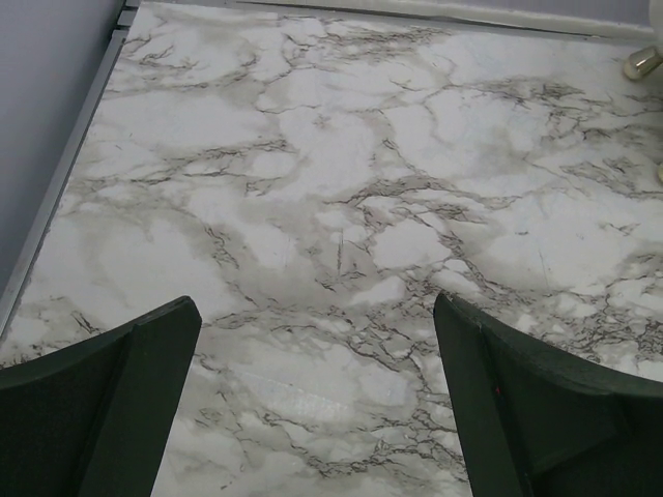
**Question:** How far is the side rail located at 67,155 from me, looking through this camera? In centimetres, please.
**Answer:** The side rail located at 67,155 sits about 32.8 cm away.

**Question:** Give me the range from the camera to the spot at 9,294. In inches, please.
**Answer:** It's 10.9 in away.

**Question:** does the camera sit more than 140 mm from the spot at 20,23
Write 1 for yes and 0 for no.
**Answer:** 1

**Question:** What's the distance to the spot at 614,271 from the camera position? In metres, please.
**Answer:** The camera is 0.304 m from the spot at 614,271.

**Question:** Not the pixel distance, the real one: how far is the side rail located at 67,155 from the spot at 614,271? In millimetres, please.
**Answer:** About 440 mm, straight-line.

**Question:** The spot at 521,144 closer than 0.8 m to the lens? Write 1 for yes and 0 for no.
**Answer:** 1

